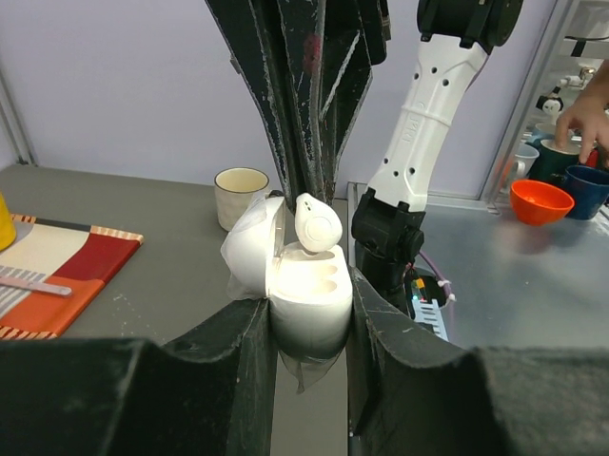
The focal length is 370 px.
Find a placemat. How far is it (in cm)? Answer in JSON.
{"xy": [79, 256], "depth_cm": 54.9}
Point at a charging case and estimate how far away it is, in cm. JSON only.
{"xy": [307, 287], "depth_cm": 10.6}
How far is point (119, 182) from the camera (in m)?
0.745
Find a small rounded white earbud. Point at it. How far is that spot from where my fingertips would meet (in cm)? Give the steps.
Where the fingertips would meet: pixel (311, 276), depth ≈ 14.9 cm
Small rounded white earbud: pixel (318, 222), depth ≈ 13.0 cm
Forward = object depth - fingertip depth = 13.0 - 14.9 = -1.9 cm
Right of the fingertips ≈ 0.2 cm
Down from the fingertips ≈ -2.1 cm
Straight-line distance = √(forward² + right² + down²) = √((-1.9)² + 0.2² + (-2.1)²) = 2.8 cm
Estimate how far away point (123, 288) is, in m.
0.513
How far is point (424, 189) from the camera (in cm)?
45.1
